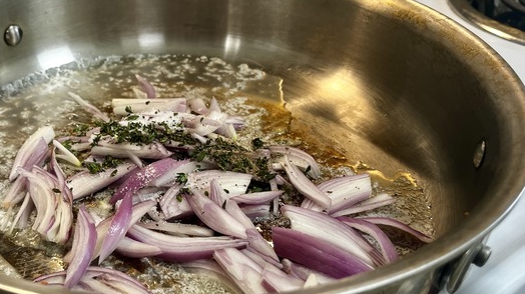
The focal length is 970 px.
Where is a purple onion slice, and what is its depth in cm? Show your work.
Pixel: (182, 244)
Edges: (127, 236), (244, 246)
Span in the image = sqrt((244 - 127)^2 + (246 - 236)^2) = 117 px
Real span: about 4.3 cm
Depth = focal length * real span / span in the image = 970 * 4.3 / 117 = 35.6 cm
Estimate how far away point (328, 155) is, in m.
0.415
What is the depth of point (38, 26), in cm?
46.0
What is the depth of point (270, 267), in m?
0.345
